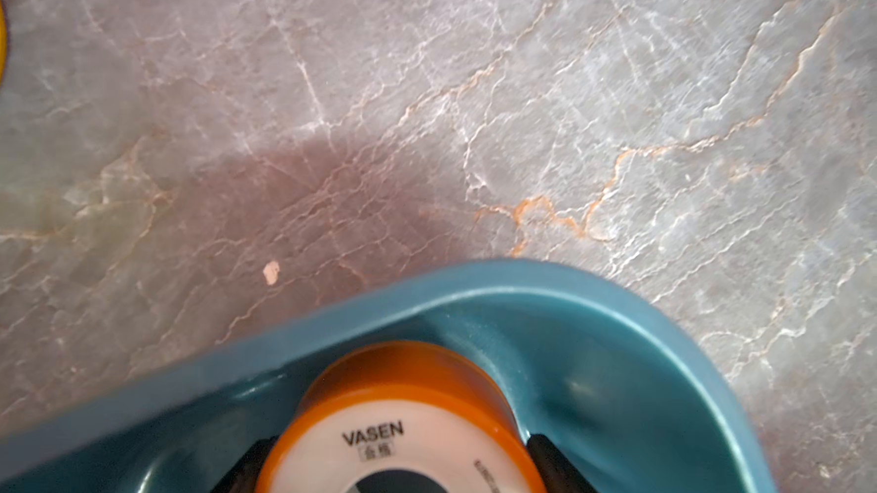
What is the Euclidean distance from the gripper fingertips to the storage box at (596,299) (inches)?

2.7 inches

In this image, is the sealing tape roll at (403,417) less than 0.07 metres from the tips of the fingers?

yes

